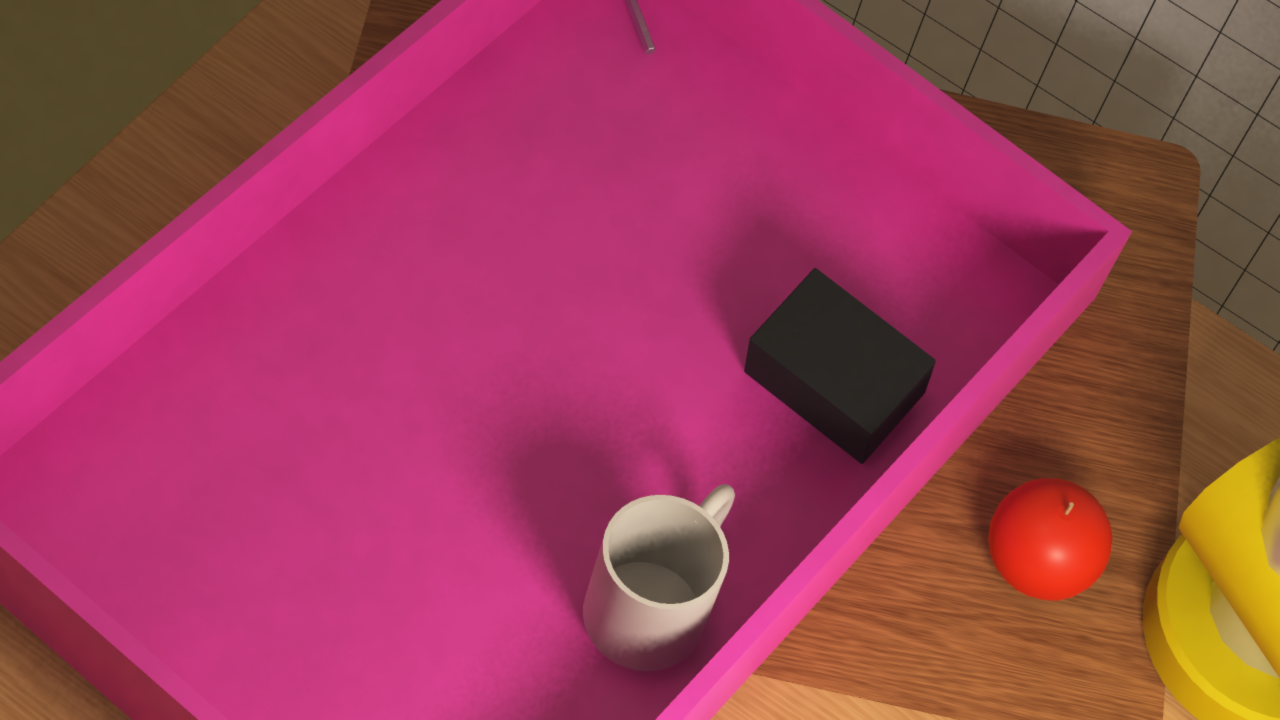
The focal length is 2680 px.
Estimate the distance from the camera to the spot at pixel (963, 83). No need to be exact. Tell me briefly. The spot at pixel (963, 83) sits 2.0 m from the camera.
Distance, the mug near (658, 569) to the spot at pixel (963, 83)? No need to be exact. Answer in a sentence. The direct distance between the mug near (658, 569) and the spot at pixel (963, 83) works out to 0.7 m.
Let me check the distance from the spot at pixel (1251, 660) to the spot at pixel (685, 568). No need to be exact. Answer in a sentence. In the real scene, the spot at pixel (1251, 660) and the spot at pixel (685, 568) are separated by 0.3 m, point to point.
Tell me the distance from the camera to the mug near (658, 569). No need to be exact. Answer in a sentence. The mug near (658, 569) has a depth from the camera of 1.5 m.
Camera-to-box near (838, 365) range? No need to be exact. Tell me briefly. The depth of the box near (838, 365) is 1.5 m.
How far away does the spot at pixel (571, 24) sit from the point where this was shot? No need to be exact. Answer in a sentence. The spot at pixel (571, 24) appears at a camera distance of 1.7 m.
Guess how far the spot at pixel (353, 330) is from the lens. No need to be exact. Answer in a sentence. The spot at pixel (353, 330) appears at a camera distance of 1.6 m.
